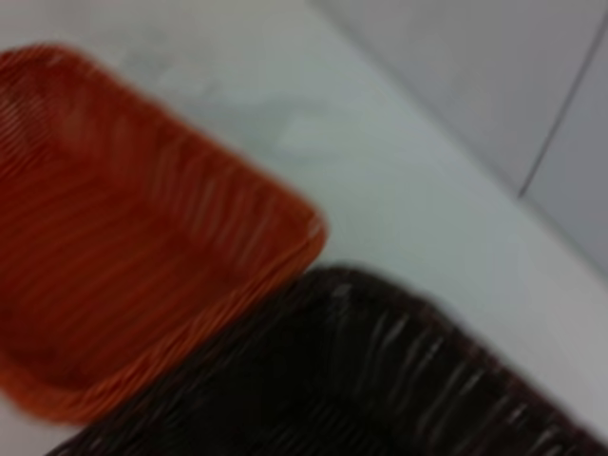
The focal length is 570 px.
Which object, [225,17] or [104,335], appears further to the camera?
[225,17]

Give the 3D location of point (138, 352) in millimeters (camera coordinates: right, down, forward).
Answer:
(-111, 80, 373)

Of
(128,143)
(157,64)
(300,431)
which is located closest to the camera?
(300,431)

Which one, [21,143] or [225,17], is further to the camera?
[225,17]

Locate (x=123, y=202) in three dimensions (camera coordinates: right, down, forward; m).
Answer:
(-0.149, -0.021, 0.461)

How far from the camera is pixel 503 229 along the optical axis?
0.49m

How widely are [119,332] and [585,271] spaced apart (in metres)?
0.36

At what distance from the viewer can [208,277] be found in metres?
0.42

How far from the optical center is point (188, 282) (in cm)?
41.6

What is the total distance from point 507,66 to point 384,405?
0.31m

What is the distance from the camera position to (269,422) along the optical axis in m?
0.35

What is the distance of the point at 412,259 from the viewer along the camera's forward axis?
459mm

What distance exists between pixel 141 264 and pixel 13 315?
0.287ft

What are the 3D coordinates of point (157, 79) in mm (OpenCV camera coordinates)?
(-155, -152, 585)

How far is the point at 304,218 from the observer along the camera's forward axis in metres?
0.37

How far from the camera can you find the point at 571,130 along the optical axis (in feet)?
1.53

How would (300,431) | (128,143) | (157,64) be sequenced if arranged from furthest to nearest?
(157,64)
(128,143)
(300,431)

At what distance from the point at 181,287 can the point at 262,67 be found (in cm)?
30.2

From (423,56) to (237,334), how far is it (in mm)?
401

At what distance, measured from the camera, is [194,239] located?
1.442 feet

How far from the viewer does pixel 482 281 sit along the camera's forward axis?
1.479ft

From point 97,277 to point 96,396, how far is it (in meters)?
0.15

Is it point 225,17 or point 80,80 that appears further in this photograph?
point 225,17
